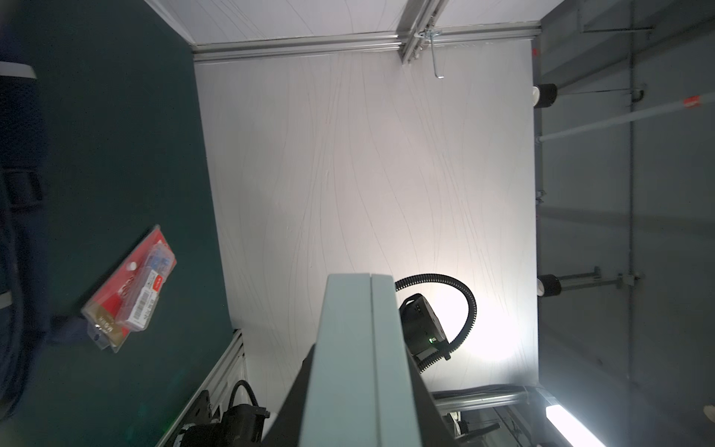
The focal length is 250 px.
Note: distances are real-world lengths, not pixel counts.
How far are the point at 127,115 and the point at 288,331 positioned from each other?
0.609 metres

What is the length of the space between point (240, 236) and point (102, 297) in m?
0.385

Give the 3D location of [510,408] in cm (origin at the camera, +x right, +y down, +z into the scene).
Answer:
(3.9, 4.5, 6.3)

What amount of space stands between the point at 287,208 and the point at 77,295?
1.478 ft

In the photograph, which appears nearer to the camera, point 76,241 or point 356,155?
point 76,241

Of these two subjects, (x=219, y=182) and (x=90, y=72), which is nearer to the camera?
(x=90, y=72)

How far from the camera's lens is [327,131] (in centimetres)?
69.4

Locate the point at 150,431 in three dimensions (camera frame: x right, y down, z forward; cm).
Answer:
(-31.6, 31.0, 38.7)

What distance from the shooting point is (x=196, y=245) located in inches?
21.76

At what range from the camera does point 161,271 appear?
1.356ft

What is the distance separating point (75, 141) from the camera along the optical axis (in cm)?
31.0

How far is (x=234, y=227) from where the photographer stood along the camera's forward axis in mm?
704

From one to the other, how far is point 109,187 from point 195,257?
23.1 cm

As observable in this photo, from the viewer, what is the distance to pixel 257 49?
64.5 centimetres

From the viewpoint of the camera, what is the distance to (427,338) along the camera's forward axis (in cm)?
33.6

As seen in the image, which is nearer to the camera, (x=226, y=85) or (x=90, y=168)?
(x=90, y=168)

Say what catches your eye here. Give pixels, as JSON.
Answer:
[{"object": "case", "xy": [359, 368]}]

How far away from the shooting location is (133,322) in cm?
34.9
